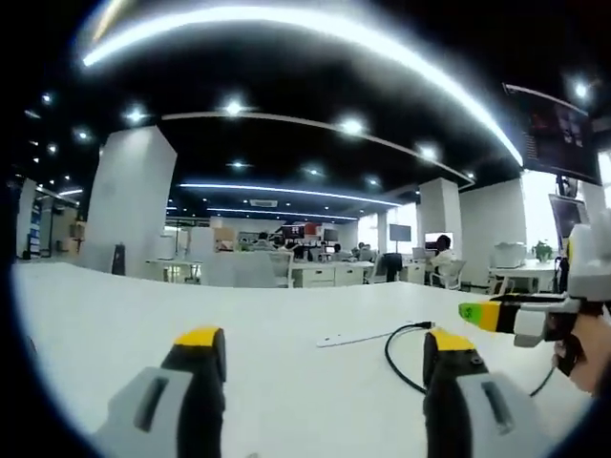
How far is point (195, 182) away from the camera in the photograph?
4.812 metres

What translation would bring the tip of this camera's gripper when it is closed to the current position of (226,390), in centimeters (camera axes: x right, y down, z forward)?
(-12.4, 15.9, 6.6)

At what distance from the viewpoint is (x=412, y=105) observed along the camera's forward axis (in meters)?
2.256

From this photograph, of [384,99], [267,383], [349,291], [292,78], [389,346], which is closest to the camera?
[267,383]

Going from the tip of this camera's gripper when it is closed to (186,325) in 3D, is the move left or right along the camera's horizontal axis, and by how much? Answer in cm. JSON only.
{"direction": "left", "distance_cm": 32.3}

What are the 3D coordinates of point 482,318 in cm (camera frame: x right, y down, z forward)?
(14.9, 7.5, 12.8)

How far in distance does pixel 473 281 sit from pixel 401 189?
3.420 metres

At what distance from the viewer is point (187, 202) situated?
17.888 feet

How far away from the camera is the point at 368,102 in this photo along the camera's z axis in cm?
237.2

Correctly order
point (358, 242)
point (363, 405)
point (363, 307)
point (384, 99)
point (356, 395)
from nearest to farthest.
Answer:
point (363, 405)
point (356, 395)
point (363, 307)
point (384, 99)
point (358, 242)

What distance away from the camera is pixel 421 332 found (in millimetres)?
403

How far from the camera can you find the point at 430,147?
10.641 feet

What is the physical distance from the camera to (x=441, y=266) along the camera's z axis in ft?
9.831

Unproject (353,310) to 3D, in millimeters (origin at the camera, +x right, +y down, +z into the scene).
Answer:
(110, 245, 626)

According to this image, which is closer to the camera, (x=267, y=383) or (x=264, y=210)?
(x=267, y=383)

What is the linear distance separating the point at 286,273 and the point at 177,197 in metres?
5.454

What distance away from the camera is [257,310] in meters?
0.586

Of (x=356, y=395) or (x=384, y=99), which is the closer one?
(x=356, y=395)

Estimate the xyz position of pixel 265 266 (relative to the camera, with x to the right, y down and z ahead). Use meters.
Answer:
(-0.344, 0.194, 1.237)

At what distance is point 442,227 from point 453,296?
3.958 metres

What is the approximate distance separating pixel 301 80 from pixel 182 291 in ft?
8.551

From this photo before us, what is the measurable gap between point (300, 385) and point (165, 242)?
8.200ft

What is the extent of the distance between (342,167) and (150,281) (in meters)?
4.491

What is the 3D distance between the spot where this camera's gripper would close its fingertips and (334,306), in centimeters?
59.1

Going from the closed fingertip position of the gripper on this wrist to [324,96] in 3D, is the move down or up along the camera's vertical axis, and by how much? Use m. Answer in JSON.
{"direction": "up", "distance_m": 1.989}

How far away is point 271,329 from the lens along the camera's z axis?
44.3 centimetres

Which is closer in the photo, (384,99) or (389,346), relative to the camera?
(389,346)
